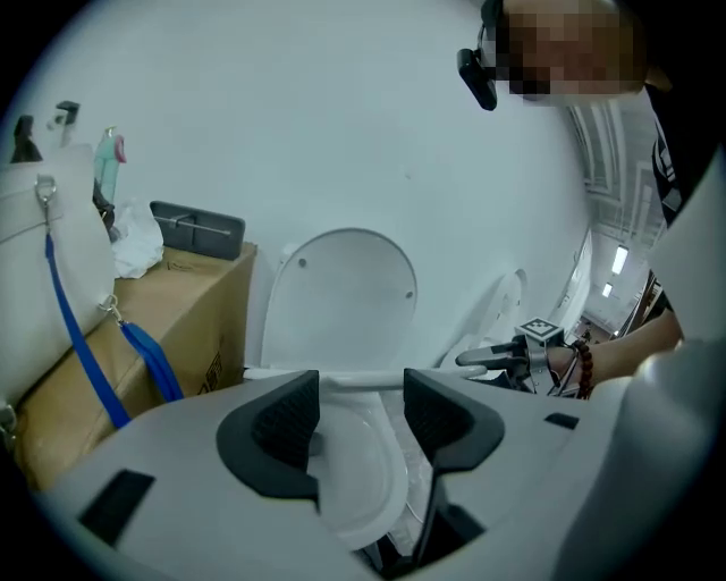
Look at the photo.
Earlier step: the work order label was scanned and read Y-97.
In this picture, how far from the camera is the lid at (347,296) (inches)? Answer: 15.6 inches.
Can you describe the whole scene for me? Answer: A gripper with dark jaws is pointed at a white toilet seat with its lid raised against a pale wall. On the left, a pale bag and a few other items sit on a brown cardboard box. On the right, a person with a blurred face leans in, wearing a beaded bracelet and a device on the hand, with more toilet seats and a lit room behind.
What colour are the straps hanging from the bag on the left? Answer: Blue.
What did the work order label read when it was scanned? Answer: The work order label read Y-97.
